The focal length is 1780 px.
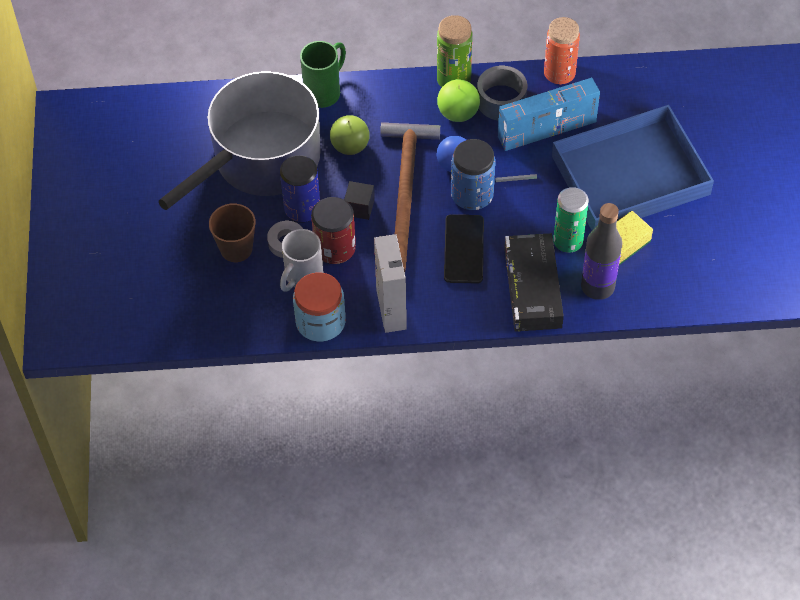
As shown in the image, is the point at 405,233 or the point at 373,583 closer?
the point at 405,233

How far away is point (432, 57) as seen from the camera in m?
4.303

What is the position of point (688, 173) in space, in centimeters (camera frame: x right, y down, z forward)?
(52.8, -23.1, 326.3)

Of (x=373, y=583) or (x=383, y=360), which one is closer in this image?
(x=373, y=583)

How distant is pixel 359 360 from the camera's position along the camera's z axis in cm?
386.1

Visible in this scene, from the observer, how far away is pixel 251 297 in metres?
3.137

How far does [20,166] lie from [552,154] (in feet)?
3.159

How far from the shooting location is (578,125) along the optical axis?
3317 mm

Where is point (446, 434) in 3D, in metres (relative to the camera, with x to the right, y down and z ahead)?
(0.098, 0.284, 3.763)

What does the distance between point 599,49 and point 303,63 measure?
1.242m

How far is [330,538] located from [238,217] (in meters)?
0.806

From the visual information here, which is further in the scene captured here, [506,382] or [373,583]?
[506,382]

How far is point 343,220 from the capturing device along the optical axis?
3088 mm

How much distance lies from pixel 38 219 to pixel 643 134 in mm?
1122

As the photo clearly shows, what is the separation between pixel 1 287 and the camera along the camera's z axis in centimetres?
293.0

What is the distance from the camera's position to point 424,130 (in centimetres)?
329.5

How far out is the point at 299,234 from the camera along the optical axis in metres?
3.113
